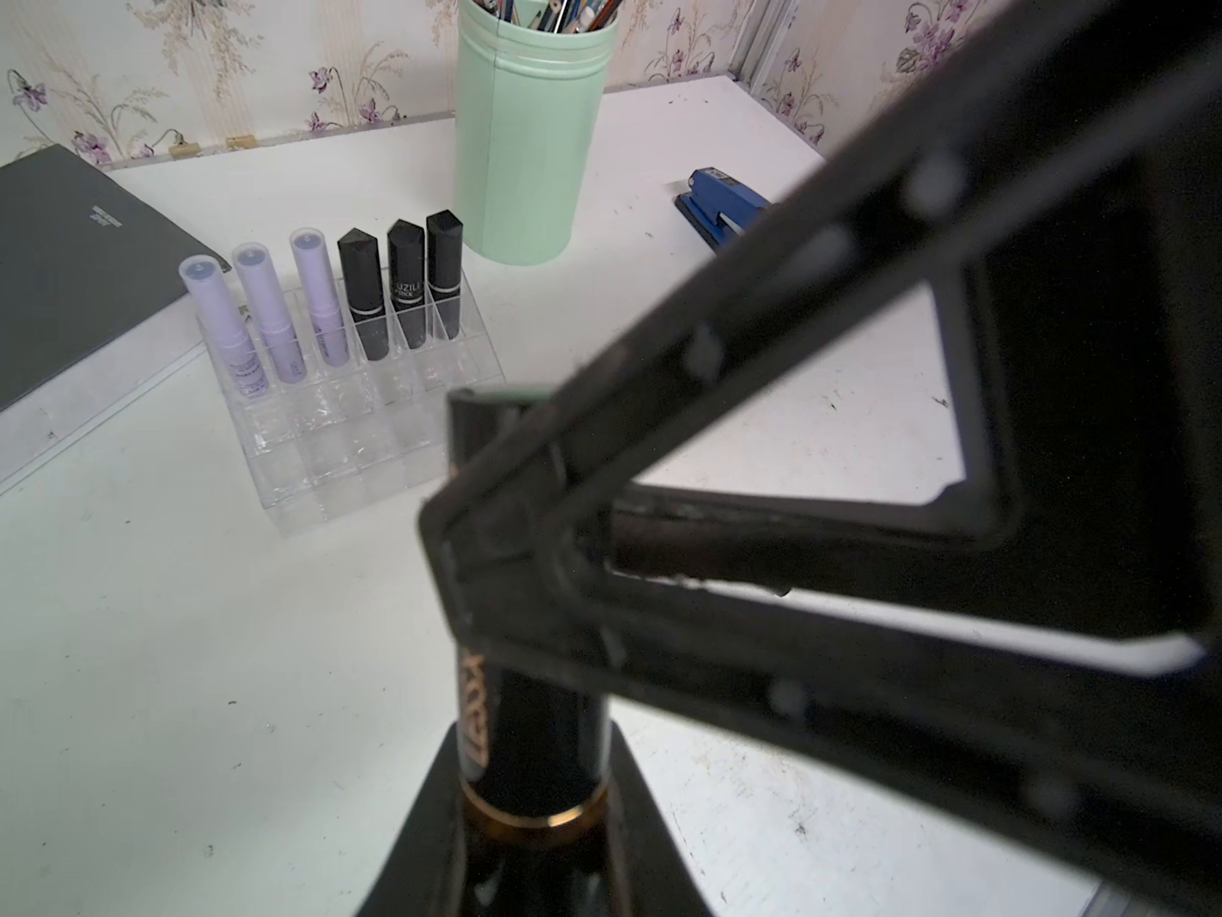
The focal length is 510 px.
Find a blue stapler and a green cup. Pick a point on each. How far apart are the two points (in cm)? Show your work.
Blue stapler: at (722, 205), depth ≈ 46.9 cm
Green cup: at (528, 78), depth ≈ 31.6 cm
Gap in the image plane ≈ 17.5 cm
Depth gap = 46.9 − 31.6 = 15.3 cm
Total distance = √(gap in the image plane² + depth gap²) = √(17.5² + 15.3²) = 23.2 cm
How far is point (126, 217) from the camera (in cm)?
33.0
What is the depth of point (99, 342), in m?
0.283
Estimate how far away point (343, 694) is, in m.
0.256
